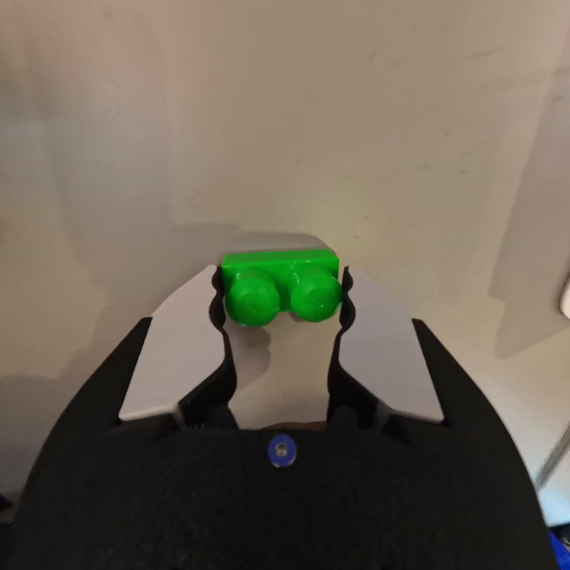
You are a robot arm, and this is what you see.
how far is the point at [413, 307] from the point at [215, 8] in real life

198 mm

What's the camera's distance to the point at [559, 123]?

135 mm

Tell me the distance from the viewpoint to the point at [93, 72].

102 mm

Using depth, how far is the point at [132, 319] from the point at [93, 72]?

126 mm

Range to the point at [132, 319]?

154 mm

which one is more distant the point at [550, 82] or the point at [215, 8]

the point at [550, 82]

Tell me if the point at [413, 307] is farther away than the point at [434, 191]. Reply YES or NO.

YES

